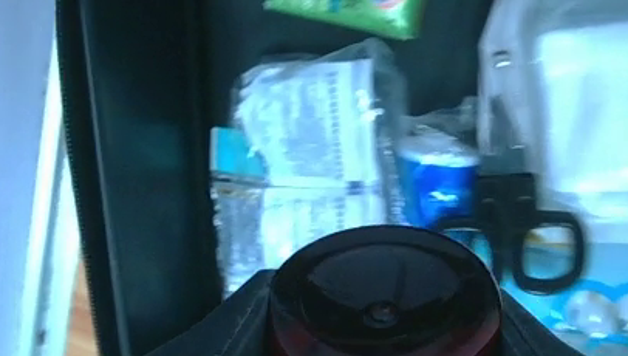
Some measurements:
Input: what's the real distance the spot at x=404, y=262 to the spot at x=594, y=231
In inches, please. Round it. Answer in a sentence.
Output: distance from the spot at x=404, y=262 to the spot at x=594, y=231 is roughly 6 in
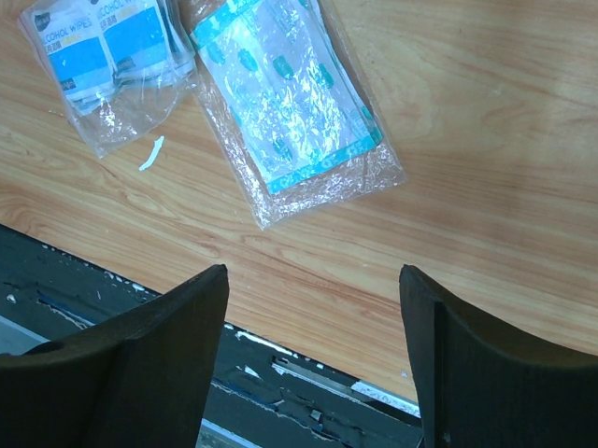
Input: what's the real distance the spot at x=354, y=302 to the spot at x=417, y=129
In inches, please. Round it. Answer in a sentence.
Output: distance from the spot at x=354, y=302 to the spot at x=417, y=129 is roughly 4 in
